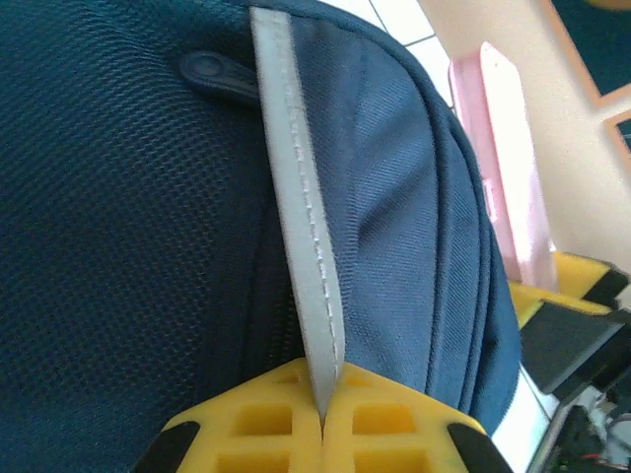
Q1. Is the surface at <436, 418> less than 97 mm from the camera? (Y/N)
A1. Y

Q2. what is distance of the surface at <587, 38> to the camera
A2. 499 mm

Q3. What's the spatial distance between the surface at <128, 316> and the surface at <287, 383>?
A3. 46 mm

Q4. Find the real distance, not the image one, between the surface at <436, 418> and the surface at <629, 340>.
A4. 215 mm

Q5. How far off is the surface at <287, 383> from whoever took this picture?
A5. 78 mm

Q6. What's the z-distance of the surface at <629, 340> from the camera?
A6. 213 mm

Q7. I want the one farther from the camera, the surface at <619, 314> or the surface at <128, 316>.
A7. The surface at <619, 314>

